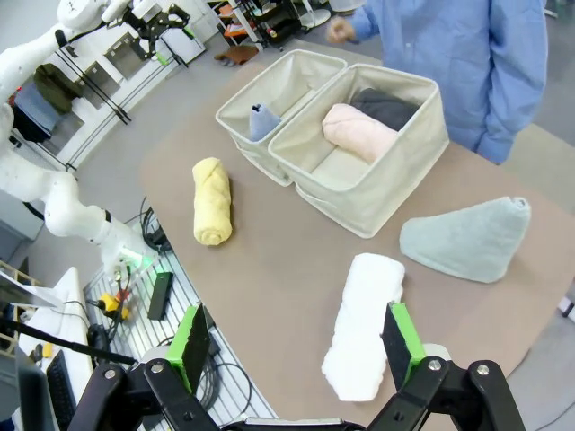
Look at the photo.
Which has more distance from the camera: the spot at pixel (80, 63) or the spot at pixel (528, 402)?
spot at pixel (80, 63)
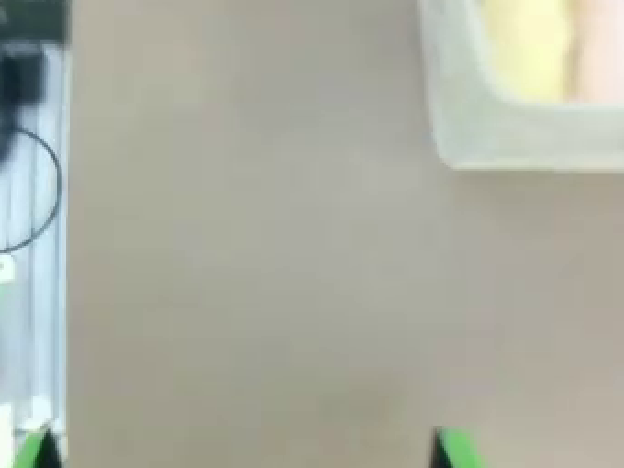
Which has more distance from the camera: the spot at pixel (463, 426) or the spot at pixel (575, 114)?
spot at pixel (463, 426)
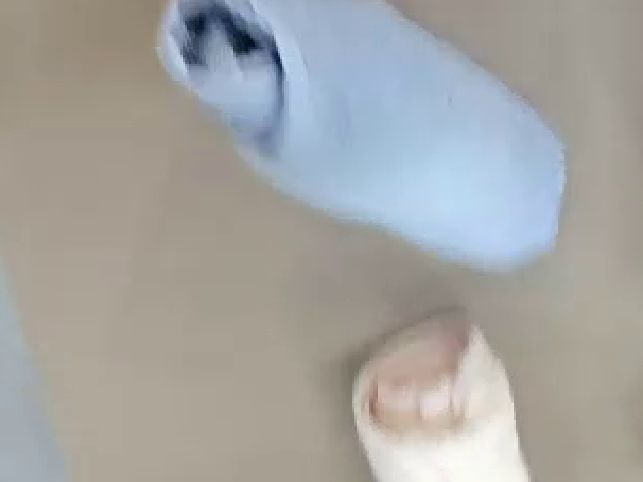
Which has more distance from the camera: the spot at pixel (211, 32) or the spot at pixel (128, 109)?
spot at pixel (128, 109)
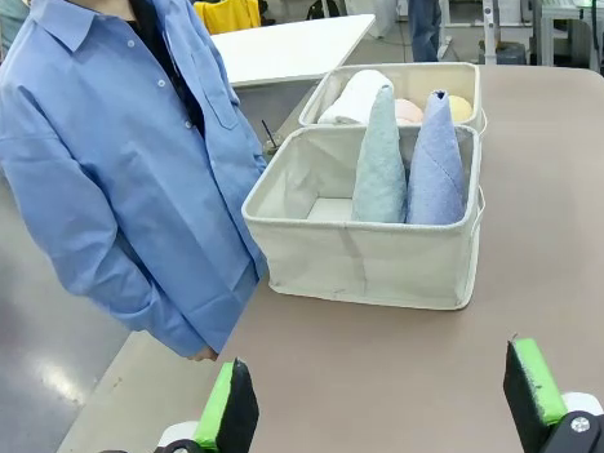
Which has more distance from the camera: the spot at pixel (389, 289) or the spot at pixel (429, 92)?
spot at pixel (429, 92)
